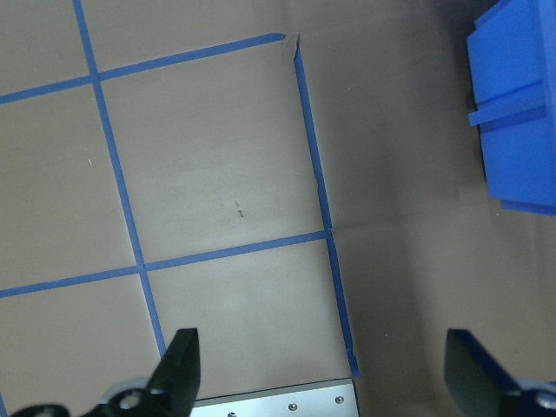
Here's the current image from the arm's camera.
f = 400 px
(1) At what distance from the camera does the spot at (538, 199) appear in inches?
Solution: Around 14.2 inches.
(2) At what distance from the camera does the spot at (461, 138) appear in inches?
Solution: Around 18.6 inches.
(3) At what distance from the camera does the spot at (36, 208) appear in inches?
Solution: Around 20.2 inches.
